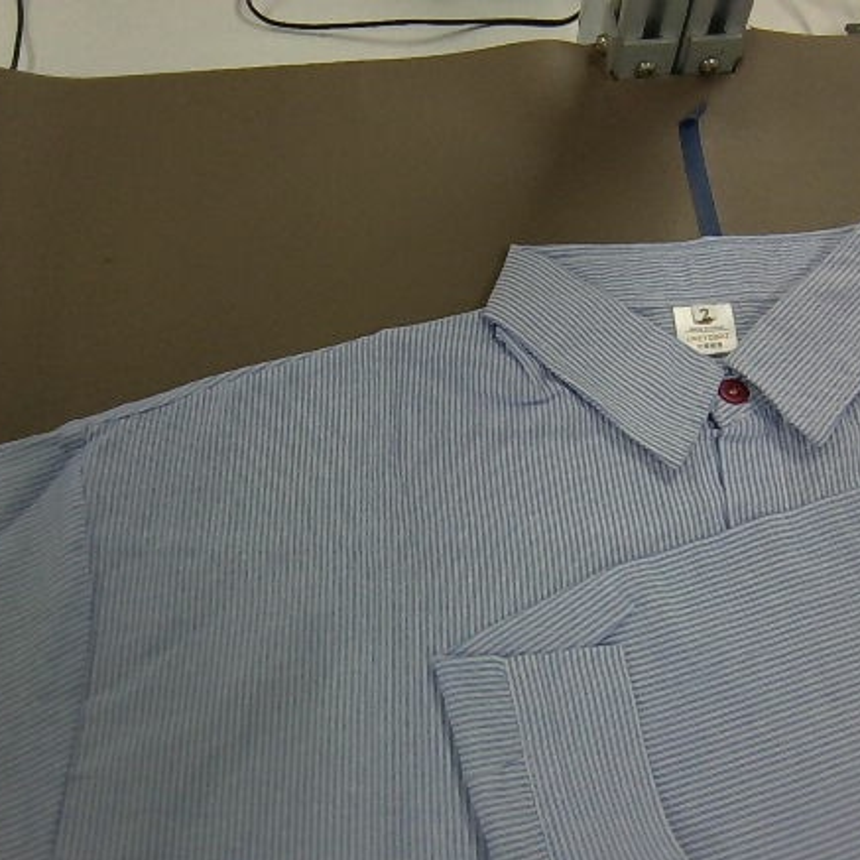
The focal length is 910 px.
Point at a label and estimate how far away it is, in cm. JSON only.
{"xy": [703, 325], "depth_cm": 39.7}
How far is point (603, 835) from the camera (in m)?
0.301
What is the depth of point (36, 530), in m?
0.350
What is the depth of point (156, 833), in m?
0.304
